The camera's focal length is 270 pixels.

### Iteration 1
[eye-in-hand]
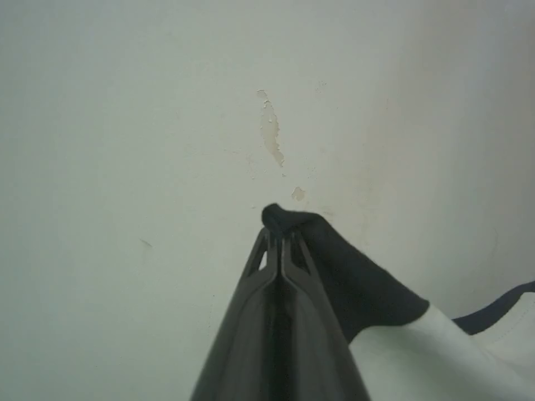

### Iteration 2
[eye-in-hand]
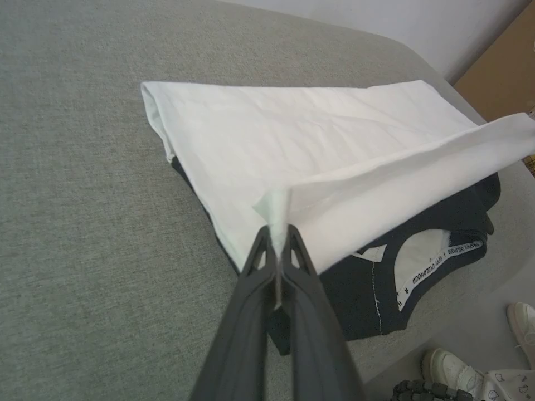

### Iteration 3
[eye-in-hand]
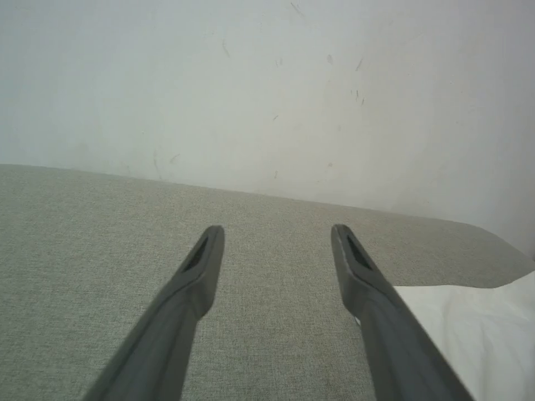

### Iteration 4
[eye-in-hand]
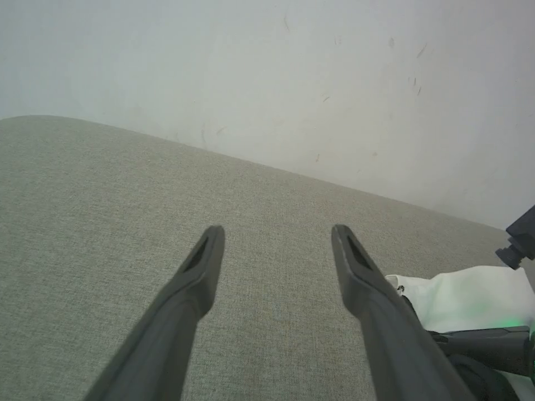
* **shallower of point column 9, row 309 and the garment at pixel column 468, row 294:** Point column 9, row 309.
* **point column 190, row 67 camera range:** 54.2 centimeters.
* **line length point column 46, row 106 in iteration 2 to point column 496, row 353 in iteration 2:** 102.9 centimeters.
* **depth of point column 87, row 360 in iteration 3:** 20.5 centimeters.
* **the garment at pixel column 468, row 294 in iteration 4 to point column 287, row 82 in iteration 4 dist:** 47.0 centimeters.
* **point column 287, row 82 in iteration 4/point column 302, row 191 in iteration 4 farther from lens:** Point column 287, row 82 in iteration 4.
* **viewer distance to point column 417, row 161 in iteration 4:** 62.7 centimeters.
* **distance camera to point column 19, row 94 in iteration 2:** 19.0 centimeters.
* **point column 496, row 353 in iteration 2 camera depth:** 68.8 centimeters.
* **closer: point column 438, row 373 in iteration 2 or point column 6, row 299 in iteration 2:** Point column 6, row 299 in iteration 2.
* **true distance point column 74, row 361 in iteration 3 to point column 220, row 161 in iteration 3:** 46.4 centimeters.
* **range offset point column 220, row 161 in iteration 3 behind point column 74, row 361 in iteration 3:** 41.7 centimeters.
